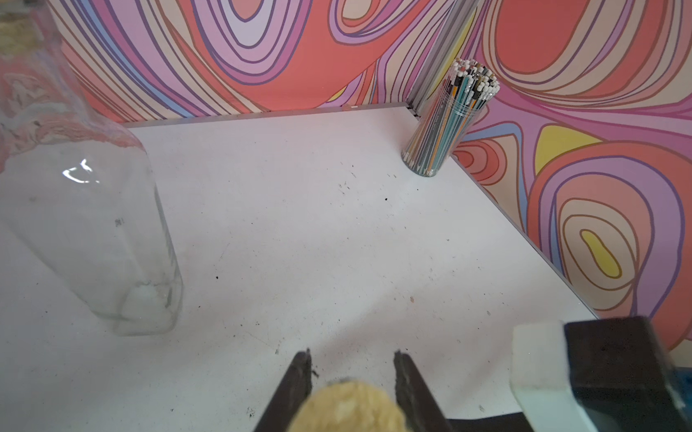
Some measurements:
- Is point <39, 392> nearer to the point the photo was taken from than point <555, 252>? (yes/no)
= Yes
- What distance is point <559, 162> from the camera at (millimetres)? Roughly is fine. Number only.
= 530
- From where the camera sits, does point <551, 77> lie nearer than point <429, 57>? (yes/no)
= Yes
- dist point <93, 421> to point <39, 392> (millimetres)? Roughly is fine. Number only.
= 47
